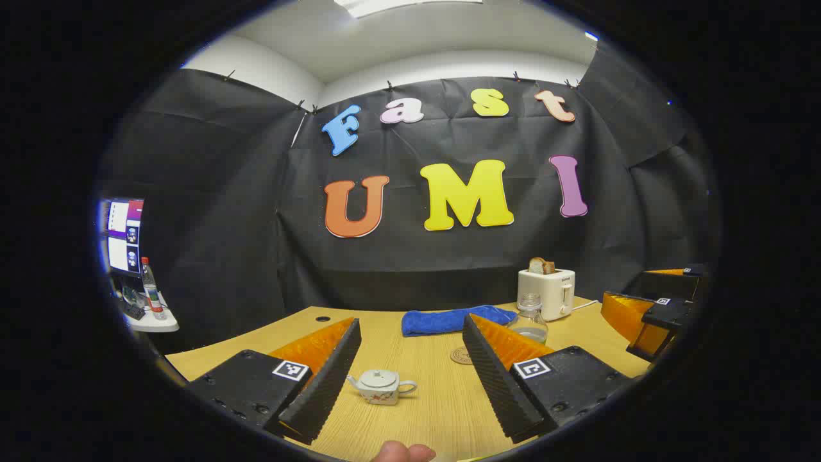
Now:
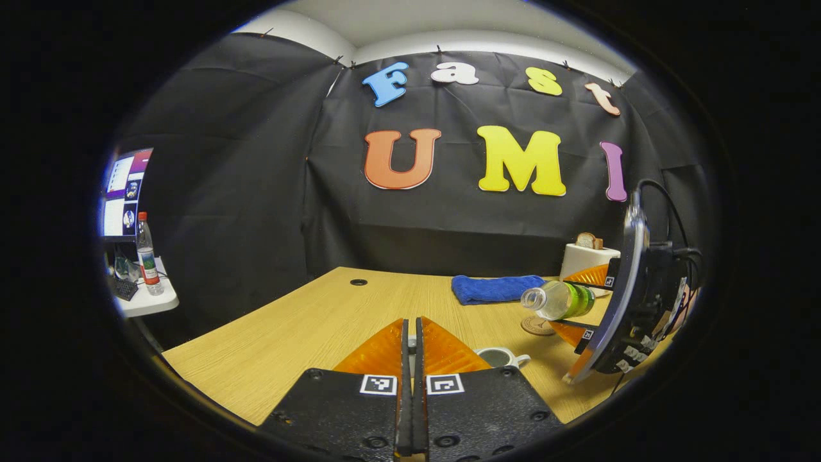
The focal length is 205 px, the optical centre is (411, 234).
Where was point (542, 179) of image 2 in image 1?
[487, 211]
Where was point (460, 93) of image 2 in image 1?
[405, 133]
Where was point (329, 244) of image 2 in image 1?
[303, 288]
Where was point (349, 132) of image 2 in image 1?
[311, 183]
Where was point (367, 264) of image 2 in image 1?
[336, 305]
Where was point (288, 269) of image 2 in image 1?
[269, 309]
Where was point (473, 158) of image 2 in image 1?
[418, 199]
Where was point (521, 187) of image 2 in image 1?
[465, 223]
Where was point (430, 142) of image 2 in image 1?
[379, 189]
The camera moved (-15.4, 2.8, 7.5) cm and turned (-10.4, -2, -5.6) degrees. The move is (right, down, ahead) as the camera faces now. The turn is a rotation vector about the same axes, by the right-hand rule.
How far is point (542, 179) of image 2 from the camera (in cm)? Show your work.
Same point in image 1: (487, 211)
Lens distortion: too large to triangulate
Estimated depth ~ 62.0 cm
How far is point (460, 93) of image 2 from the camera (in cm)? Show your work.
Same point in image 1: (405, 133)
Lens distortion: too large to triangulate
Estimated depth ~ 69.7 cm
